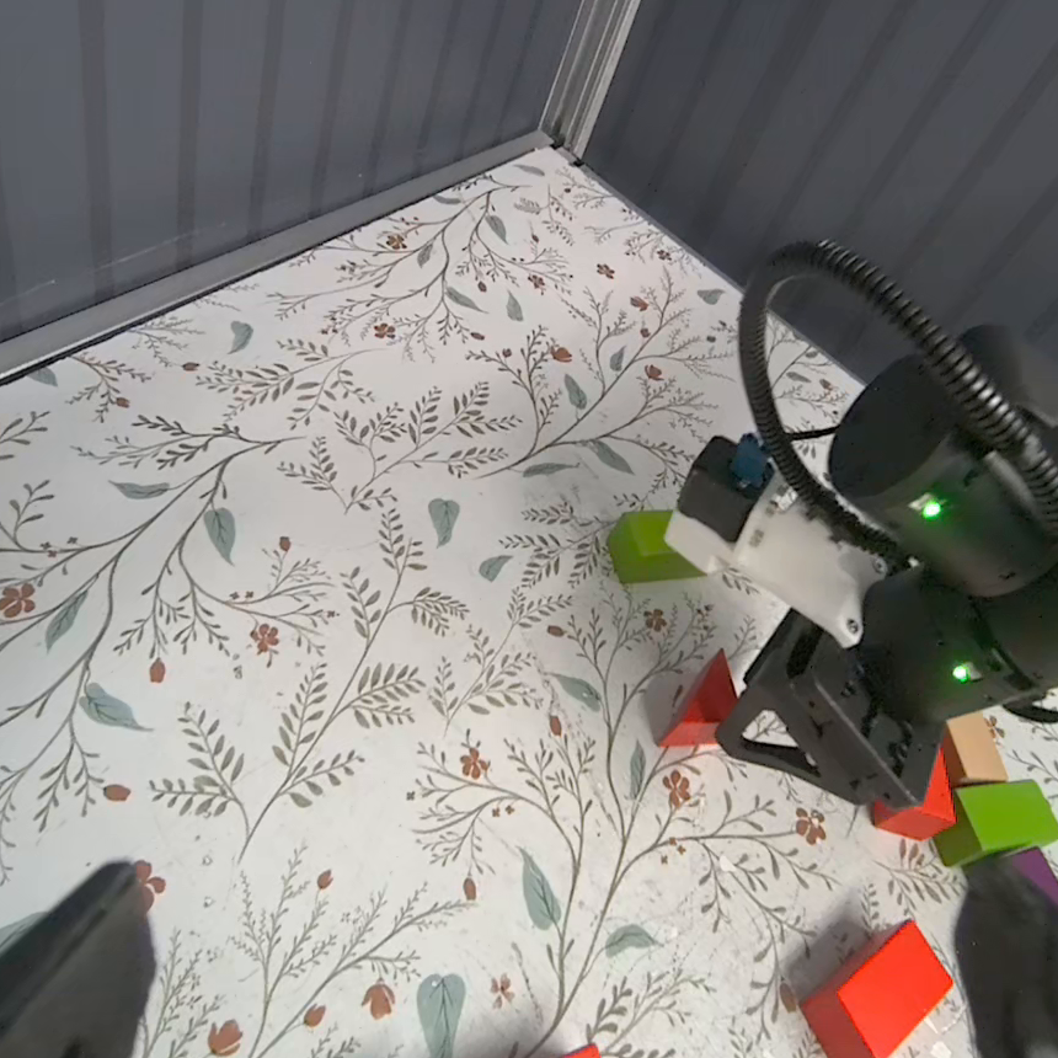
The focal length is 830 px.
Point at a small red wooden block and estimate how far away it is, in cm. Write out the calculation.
Position in the image: (710, 701)
Endpoints: (683, 746), (730, 669)
Size in pixels = sqrt((730 - 683)**2 + (746 - 669)**2) = 90 px
True size ~ 4.4 cm
Distance from the camera = focal length * true size / size in pixels = 830 * 4.4 / 90 = 40.6 cm
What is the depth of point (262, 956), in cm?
31.4
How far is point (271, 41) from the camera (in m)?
0.493
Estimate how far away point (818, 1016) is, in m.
0.359
